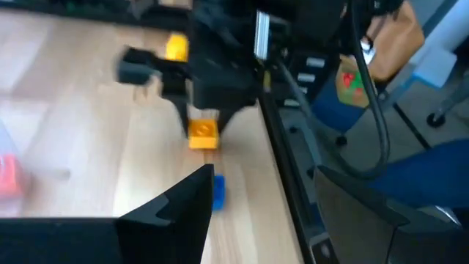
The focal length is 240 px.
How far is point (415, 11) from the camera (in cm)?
108.0
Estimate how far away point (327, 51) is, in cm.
53.1
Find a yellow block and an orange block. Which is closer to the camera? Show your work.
Yellow block: pixel (178, 42), depth ≈ 38.5 cm
Orange block: pixel (202, 127), depth ≈ 29.3 cm
Comparison: 29.3 < 38.5
Closer: orange block
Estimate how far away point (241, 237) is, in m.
0.245
